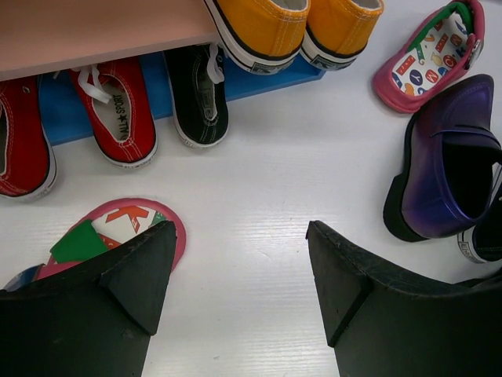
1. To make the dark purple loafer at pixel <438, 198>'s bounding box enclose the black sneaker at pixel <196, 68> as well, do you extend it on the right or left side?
left
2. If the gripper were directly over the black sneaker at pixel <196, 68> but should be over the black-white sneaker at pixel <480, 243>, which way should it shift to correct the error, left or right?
right
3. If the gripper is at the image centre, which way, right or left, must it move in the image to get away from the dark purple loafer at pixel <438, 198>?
left
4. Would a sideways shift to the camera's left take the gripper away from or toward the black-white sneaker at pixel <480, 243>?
away from
